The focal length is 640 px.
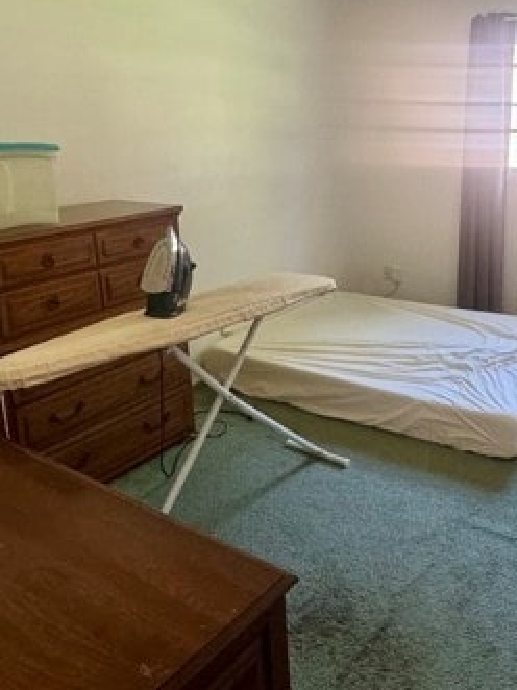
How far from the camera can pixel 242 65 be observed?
3778 mm

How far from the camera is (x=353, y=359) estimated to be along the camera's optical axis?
3.40 m

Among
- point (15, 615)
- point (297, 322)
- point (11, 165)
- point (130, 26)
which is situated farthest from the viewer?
point (297, 322)

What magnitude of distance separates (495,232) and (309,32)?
1.87 m

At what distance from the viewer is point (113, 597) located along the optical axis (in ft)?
4.13

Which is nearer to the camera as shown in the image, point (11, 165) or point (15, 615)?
point (15, 615)

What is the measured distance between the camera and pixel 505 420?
105 inches

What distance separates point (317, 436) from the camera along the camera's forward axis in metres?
3.12

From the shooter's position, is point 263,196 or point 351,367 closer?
point 351,367

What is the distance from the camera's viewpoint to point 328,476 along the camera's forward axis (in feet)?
9.12

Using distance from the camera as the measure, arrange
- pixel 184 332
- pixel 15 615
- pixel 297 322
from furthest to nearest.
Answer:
pixel 297 322
pixel 184 332
pixel 15 615

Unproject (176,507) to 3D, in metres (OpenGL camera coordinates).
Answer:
(-0.27, -0.59, -2.71)

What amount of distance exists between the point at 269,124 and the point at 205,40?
708 mm

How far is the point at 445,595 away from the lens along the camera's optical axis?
212 cm

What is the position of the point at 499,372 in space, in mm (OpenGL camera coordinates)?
(1209, -124, -3084)

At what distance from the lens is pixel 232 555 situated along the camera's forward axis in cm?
132

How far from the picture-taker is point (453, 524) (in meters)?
2.41

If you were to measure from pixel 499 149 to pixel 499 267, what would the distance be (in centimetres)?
81

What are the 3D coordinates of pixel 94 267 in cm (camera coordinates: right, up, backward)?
(-63, 35, -278)

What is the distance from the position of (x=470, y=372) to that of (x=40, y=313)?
1934mm

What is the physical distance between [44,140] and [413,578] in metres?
2.41

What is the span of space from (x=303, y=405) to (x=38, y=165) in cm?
165

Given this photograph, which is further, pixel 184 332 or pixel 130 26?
pixel 130 26
